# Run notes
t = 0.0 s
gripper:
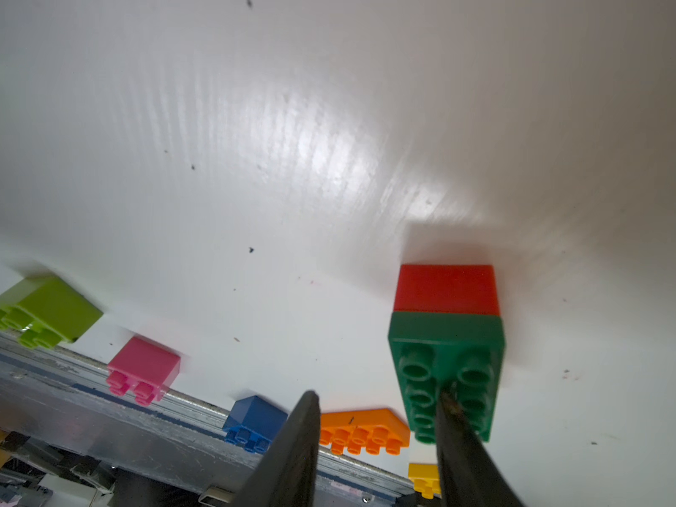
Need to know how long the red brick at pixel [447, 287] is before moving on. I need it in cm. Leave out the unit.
3.1
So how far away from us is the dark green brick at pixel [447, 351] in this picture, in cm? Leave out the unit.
8.0
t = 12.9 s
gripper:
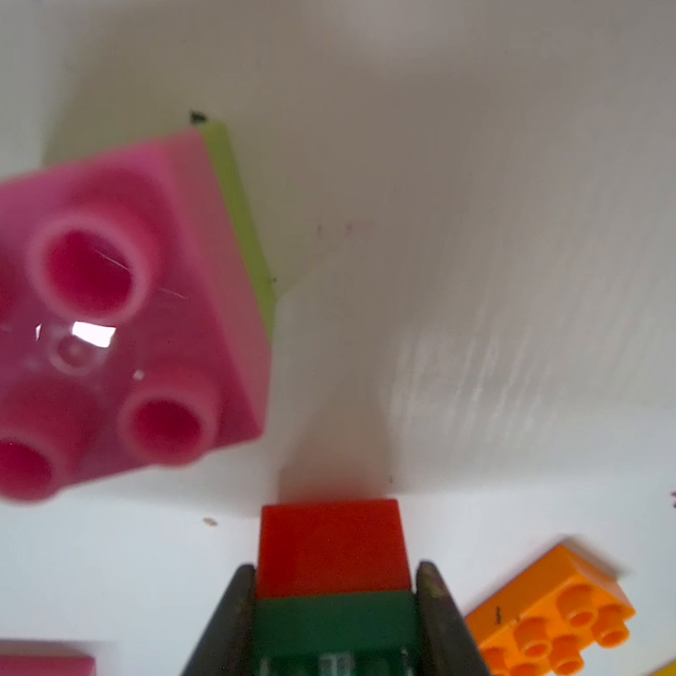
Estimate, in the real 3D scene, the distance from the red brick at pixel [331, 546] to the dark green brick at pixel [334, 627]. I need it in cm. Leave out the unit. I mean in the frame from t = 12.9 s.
1.4
